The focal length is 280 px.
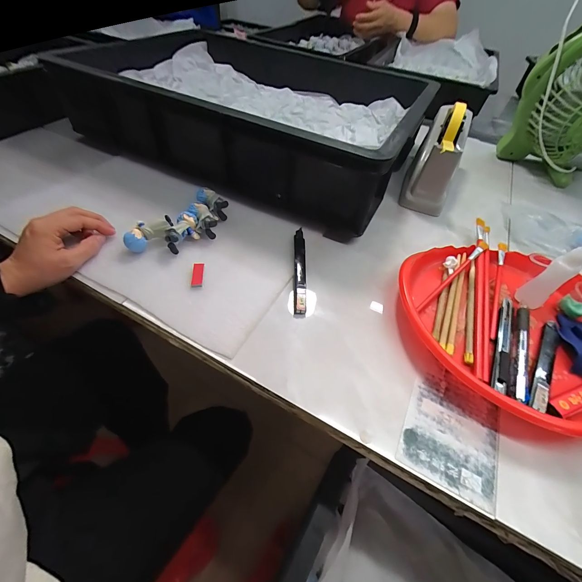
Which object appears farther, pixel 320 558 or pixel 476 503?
pixel 320 558

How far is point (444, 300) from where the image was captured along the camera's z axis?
34.3 cm

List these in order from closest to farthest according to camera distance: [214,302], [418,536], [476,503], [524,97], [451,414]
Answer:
[476,503], [451,414], [214,302], [418,536], [524,97]

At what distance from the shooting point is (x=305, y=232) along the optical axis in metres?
0.41

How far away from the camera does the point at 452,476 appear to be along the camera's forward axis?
236mm

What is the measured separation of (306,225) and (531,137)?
545 mm

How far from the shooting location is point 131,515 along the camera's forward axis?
33.8 centimetres

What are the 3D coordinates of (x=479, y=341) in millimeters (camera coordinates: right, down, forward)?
(209, 56, 311)

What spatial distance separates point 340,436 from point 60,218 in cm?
38.9

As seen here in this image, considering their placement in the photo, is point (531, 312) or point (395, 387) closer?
point (395, 387)

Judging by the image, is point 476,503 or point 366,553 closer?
point 476,503

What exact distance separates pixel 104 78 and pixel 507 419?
681mm

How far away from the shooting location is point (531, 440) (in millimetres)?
256

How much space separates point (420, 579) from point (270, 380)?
0.32m

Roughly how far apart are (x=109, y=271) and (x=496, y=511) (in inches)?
17.66

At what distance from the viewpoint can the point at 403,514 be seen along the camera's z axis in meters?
0.38

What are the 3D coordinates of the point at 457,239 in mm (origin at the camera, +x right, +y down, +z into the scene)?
(260, -81, 440)

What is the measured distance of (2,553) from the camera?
0.668 ft

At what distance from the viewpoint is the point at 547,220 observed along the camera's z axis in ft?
1.40

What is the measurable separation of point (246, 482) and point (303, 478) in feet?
0.53

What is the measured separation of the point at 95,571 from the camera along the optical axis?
0.998 ft

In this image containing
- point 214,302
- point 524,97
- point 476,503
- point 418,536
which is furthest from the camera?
point 524,97

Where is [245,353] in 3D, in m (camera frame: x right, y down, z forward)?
(-0.047, 0.065, 0.291)
